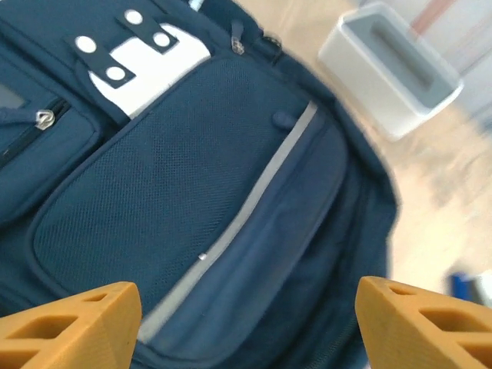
Operator: how far do my fingers have to go to hit the white-grey box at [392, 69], each way
Robot: 7.7 in right, then 1.3 in up, then 14.0 in forward.
